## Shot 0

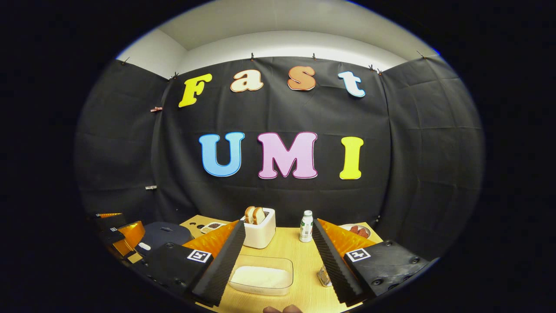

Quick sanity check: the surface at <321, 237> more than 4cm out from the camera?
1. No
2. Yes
2

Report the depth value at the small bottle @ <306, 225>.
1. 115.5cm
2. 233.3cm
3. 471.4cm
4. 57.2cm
4

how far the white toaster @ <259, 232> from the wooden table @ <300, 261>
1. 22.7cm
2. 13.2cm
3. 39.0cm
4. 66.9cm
1

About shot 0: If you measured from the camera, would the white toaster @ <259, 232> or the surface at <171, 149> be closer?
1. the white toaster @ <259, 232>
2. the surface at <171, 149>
1

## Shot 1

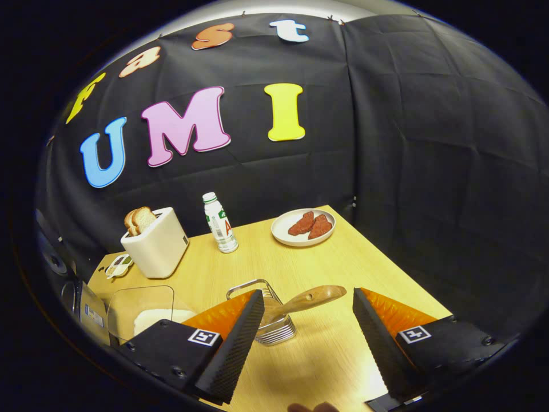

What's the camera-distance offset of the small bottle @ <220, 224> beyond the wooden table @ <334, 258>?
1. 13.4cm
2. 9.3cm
2

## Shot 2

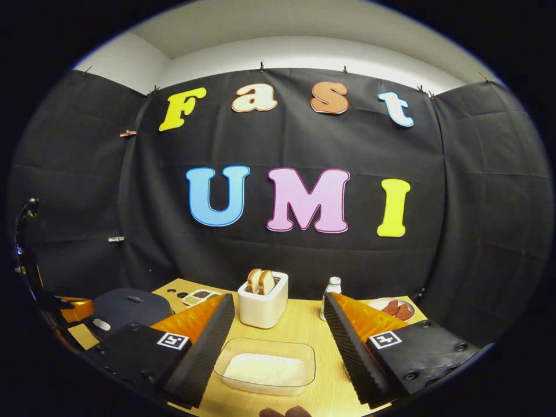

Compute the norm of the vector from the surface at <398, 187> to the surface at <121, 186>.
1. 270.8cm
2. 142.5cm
2

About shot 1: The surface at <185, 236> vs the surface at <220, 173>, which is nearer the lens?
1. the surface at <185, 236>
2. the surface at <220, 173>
1

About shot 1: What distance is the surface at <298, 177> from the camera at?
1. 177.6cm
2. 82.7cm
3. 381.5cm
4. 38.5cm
2

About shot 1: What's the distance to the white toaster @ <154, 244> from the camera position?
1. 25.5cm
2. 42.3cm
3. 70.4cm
2

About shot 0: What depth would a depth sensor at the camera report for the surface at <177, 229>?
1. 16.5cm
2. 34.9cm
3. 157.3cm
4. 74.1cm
2

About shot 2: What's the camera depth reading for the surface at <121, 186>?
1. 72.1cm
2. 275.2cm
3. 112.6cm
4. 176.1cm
1

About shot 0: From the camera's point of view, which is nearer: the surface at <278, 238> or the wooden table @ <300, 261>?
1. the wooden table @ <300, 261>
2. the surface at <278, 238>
1

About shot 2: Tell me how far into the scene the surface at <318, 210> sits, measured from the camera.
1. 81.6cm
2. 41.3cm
1

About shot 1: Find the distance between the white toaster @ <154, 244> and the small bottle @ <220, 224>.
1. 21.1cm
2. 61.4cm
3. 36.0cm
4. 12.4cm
1

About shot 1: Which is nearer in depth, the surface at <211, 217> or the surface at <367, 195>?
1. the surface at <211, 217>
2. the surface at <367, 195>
1

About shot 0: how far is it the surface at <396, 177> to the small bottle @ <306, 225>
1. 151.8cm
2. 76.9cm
2

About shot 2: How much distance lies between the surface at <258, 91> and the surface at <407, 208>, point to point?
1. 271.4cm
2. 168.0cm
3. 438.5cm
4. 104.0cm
4

